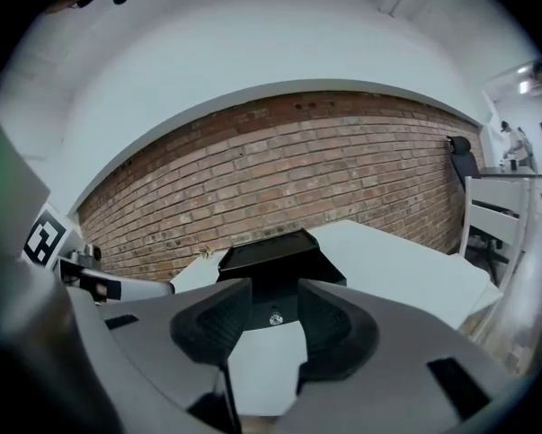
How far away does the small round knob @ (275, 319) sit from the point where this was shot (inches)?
7.0 inches from the camera.
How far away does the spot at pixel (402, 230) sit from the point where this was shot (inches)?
24.9 inches from the camera.
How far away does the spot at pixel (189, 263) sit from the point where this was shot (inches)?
26.9 inches from the camera.
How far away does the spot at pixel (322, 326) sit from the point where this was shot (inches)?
2.4 inches from the camera.
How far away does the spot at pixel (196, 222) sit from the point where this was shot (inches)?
25.6 inches from the camera.
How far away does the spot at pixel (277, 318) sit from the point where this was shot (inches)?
7.0 inches from the camera.
